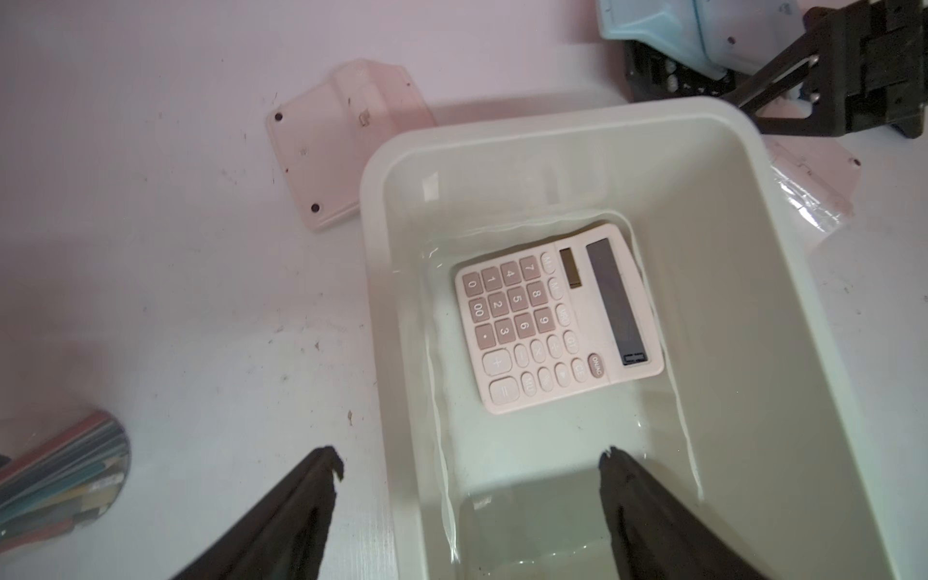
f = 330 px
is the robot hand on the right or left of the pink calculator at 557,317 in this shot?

Left.

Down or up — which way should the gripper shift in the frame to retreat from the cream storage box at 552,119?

Down.

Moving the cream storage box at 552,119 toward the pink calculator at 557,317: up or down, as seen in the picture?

Down.

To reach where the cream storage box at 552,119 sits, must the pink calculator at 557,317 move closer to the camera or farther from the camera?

Closer.

